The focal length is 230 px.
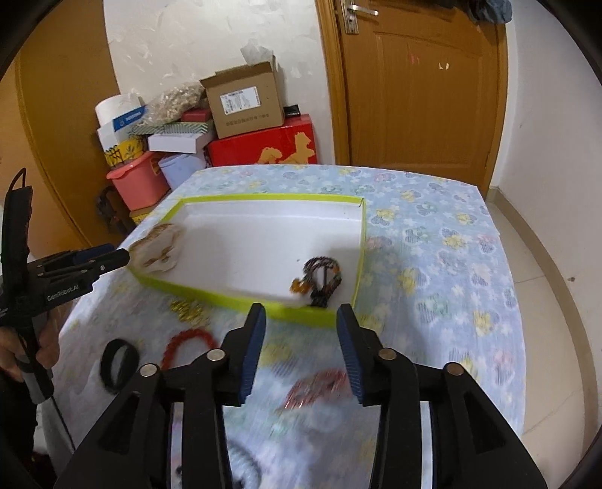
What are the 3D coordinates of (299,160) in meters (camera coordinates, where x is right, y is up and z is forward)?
(-0.001, 0.346, 0.820)

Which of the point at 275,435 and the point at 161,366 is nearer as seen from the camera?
the point at 275,435

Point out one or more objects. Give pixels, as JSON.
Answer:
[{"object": "red bead bracelet", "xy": [187, 336]}, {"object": "copper-pink bracelet", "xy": [320, 386]}, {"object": "tan beaded bracelet", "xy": [158, 250]}, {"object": "black ring band", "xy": [119, 363]}]

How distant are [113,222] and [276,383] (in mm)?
965

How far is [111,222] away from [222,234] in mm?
797

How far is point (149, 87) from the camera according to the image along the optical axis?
0.669 metres

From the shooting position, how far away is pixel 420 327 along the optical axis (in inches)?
6.83

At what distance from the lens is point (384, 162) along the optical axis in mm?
941

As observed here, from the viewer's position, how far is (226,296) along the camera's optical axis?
189mm

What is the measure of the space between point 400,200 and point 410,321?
184 mm

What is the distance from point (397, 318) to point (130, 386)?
0.638ft

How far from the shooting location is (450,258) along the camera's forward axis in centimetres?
21.7

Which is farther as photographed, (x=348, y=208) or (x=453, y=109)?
(x=453, y=109)

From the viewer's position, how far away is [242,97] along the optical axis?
642 mm

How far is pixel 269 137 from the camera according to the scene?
744 millimetres

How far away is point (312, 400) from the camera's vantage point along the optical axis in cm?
14.8

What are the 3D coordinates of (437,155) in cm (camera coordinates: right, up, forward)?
(65.2, 46.2, 88.6)

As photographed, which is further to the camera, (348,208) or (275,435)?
(348,208)
